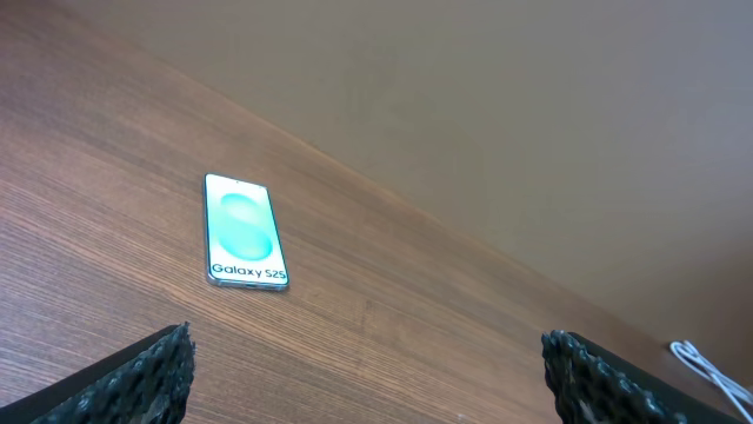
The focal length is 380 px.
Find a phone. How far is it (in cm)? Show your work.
Location: (244, 249)
Opposite edges: (206, 233), (277, 230)
Size in pixels = √((277 − 206)² + (233 − 230)²) = 71 px
Actual size ≈ 6.8 cm
Distance from the camera = focal length × actual size / size in pixels = 380 × 6.8 / 71 = 36.4 cm
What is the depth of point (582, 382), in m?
0.084
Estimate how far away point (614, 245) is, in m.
0.680
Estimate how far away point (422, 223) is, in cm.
60.8
